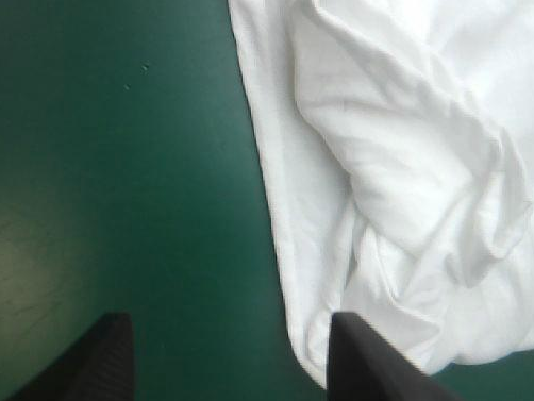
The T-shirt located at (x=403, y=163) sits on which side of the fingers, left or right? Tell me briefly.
Right for the T-shirt located at (x=403, y=163).
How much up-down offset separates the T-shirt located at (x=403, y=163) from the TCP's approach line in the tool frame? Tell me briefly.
A correction of 0.6 cm up.
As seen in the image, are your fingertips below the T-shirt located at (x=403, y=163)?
Yes.
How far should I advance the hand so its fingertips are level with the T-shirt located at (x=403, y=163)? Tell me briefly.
Estimated 13.4 cm.
